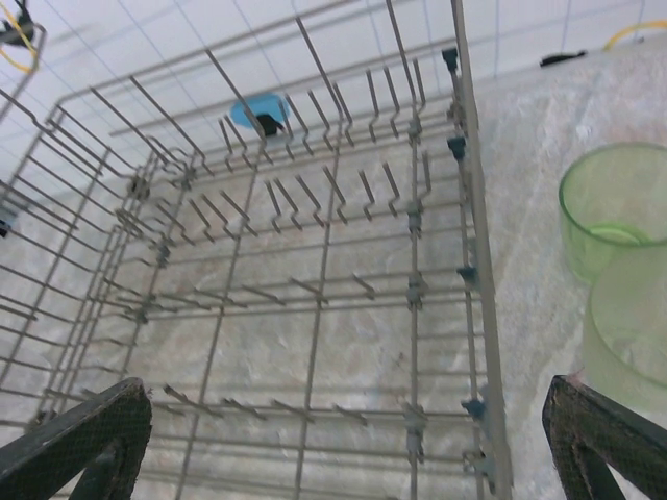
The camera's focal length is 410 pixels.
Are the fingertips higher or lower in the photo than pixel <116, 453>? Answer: higher
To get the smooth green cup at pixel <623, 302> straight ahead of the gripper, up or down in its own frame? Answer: down
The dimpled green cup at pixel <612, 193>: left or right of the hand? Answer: right
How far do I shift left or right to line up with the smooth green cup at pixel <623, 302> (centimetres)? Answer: right: 17.5 centimetres
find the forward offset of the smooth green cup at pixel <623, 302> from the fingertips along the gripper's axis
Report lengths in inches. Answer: 5.7 inches
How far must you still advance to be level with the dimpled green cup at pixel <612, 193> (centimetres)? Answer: 23.8 centimetres
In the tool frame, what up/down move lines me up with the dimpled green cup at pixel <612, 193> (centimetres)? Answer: down: 2.6 centimetres
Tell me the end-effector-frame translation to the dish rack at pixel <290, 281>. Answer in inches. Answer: left: 2.2 inches, down: 5.8 inches, forward: 12.1 inches
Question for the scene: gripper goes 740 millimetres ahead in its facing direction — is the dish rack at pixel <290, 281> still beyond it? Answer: no
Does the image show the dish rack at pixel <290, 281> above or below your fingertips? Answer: above
